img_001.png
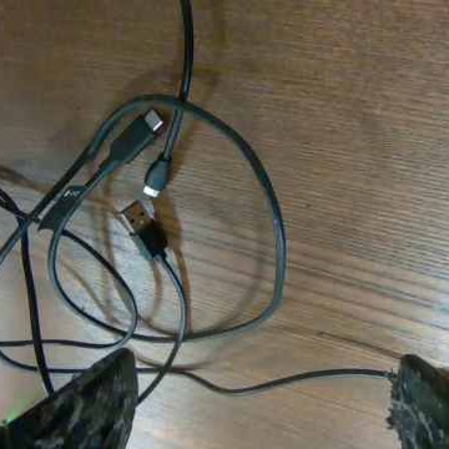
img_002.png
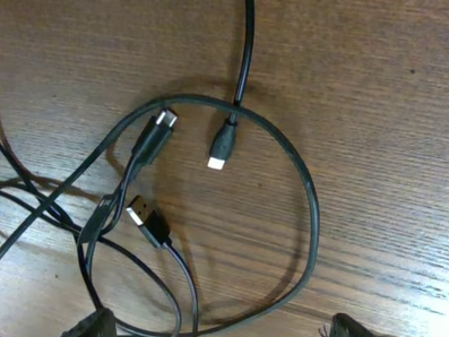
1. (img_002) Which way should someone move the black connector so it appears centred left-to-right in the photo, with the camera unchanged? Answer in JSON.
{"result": "right"}
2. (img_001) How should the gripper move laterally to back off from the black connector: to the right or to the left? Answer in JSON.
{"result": "right"}
